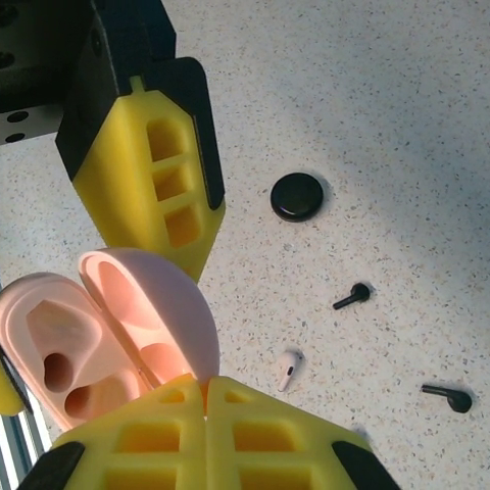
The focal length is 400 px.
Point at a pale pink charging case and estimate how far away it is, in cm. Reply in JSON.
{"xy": [91, 349], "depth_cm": 9.6}
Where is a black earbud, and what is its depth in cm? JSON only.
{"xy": [458, 400], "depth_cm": 28.9}
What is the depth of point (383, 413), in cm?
30.8
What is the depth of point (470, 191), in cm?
35.0
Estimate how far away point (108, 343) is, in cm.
9.8
